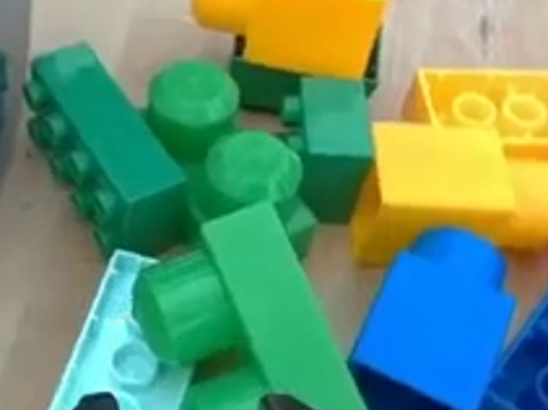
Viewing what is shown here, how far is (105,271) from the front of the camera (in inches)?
9.64

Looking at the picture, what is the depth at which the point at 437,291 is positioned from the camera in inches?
8.64

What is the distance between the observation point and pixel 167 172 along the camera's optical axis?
231mm

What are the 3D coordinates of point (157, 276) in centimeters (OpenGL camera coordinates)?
(-2.9, -1.7, -20.1)

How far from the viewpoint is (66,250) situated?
24.7 cm

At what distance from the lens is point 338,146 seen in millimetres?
248

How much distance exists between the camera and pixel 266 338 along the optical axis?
0.193 meters

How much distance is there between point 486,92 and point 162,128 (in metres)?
0.108

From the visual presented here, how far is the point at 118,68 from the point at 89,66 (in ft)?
0.162

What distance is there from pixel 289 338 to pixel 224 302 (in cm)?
1.8

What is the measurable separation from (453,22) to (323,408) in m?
0.197

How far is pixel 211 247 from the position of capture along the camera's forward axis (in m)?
0.201

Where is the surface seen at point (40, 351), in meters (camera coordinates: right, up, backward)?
(-0.065, -0.041, -0.224)

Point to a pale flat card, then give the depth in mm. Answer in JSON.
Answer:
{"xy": [120, 364], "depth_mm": 215}

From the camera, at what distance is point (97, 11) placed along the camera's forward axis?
31.7cm
